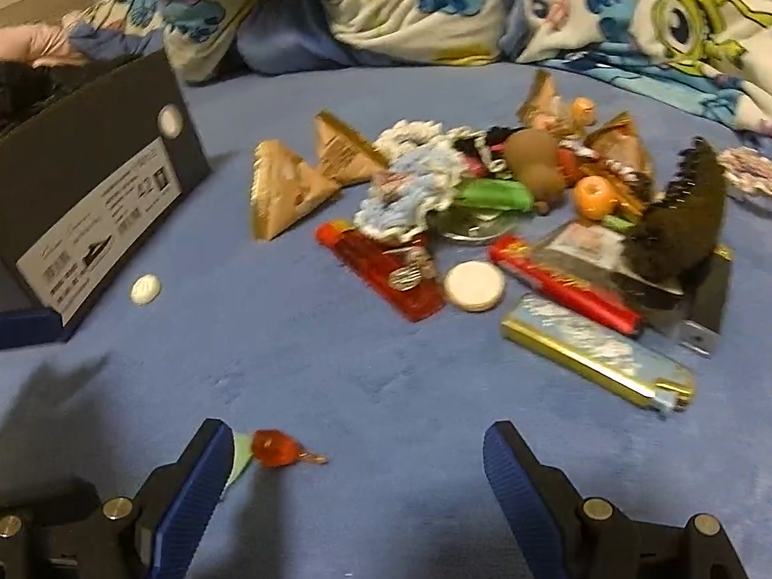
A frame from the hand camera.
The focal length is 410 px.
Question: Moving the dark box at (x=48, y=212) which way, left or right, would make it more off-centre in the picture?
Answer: left

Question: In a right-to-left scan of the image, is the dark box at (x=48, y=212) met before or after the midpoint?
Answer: after

